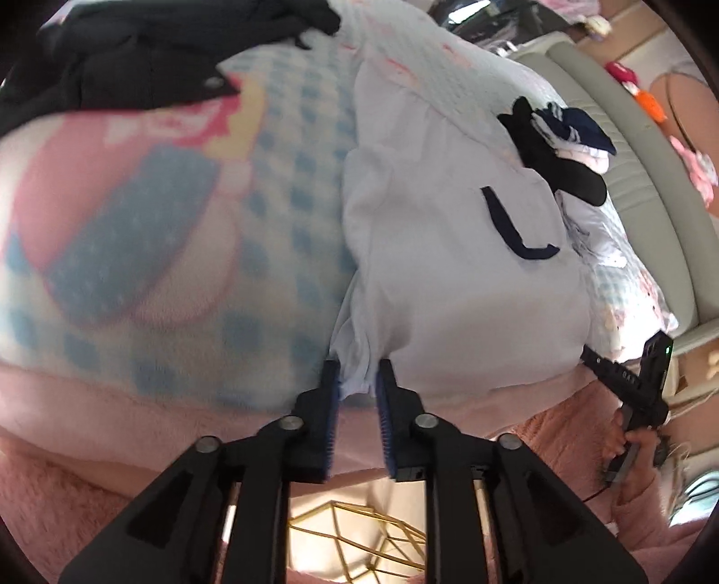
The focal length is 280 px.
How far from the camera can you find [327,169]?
150 millimetres

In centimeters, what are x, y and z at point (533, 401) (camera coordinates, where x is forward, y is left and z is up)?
(21.1, -17.2, -9.8)

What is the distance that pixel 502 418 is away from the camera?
185 millimetres

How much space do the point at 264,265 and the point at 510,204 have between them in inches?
10.96

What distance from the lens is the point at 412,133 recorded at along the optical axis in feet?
0.687

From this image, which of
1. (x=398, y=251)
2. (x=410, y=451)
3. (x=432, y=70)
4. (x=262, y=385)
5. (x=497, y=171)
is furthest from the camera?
(x=432, y=70)

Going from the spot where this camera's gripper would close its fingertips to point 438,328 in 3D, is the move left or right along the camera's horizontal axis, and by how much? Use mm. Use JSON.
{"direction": "right", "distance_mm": 46}

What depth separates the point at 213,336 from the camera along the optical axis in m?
0.081

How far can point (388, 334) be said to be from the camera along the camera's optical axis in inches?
5.16

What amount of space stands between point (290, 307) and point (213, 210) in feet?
0.154

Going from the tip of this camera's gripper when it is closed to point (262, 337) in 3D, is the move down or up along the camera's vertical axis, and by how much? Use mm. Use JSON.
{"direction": "up", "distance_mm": 21}

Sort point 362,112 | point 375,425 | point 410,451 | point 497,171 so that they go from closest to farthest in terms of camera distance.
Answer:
point 410,451 → point 375,425 → point 362,112 → point 497,171

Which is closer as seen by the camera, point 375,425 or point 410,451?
point 410,451

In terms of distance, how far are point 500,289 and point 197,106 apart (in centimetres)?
22.2

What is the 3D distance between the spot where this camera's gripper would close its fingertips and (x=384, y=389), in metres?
0.035

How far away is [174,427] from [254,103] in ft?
0.561

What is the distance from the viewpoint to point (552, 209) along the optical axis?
327 mm

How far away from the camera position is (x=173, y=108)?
0.095 m

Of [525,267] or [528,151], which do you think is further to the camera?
[528,151]

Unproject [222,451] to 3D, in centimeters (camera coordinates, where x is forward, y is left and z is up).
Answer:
(6.4, 3.7, -4.3)

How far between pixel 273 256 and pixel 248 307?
0.078 feet

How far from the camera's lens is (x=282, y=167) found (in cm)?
12.5

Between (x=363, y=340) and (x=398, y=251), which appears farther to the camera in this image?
(x=398, y=251)

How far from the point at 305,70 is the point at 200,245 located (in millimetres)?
197

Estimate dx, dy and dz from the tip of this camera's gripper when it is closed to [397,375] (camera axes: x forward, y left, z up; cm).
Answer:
(0.1, -2.2, -0.3)

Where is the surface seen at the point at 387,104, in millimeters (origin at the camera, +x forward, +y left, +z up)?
(211, -32, 181)

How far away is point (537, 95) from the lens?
58.8cm
